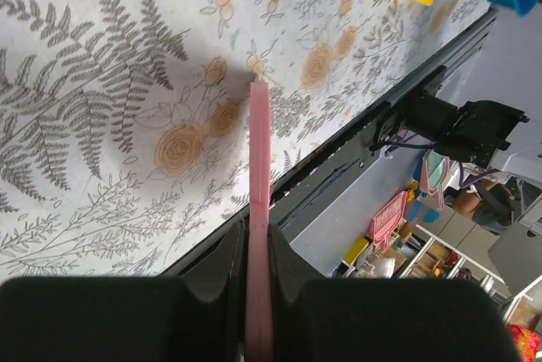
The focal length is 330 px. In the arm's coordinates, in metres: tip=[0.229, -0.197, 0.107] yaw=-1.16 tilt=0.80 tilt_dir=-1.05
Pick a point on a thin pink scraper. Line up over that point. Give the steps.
Thin pink scraper: at (259, 323)
Going straight down, the gripper lands at: (145, 136)
Gap right in the image ≈ -0.039 m (measured parallel to the ground, though from here the point appears right of the landing spot)
Gap up in the image ≈ 0.027 m (measured parallel to the ground, though from here the point appears below the landing spot)
Image right, in the arm's axes = (cos(yaw), sin(yaw)) = (cos(-1.16), sin(-1.16)) = (0.399, -0.917)
Image up, in the arm's axes = (-sin(yaw), cos(yaw)) = (0.917, 0.399)
Move = gap right × image right + gap up × image up = -0.039 × (0.399, -0.917) + 0.027 × (0.917, 0.399) = (0.009, 0.047) m
Goal = tip + move = (0.229, -0.197) + (0.009, 0.047) = (0.238, -0.150) m
Length of the move = √(0.009² + 0.047²) = 0.048 m
Already lined up (within 0.02 m)? 0.048 ≥ 0.02, so no
